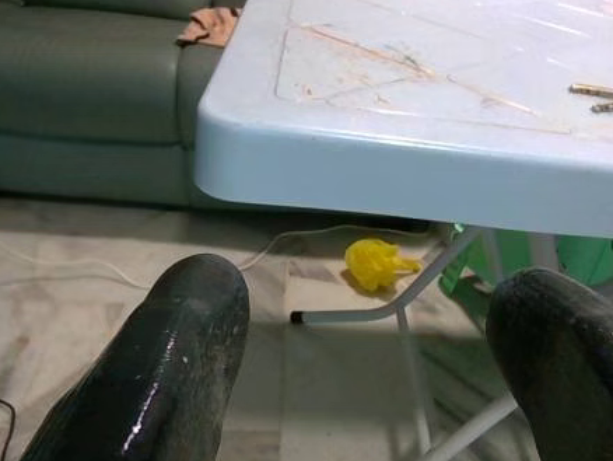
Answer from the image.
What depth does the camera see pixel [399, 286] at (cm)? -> About 129.5 centimetres.
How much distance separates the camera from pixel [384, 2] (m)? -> About 0.509 metres.
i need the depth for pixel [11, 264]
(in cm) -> About 122.8 centimetres.
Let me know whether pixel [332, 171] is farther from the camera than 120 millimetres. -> Yep.
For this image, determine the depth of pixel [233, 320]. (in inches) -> About 3.6 inches.
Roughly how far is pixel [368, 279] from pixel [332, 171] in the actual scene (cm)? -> About 100.0 centimetres.
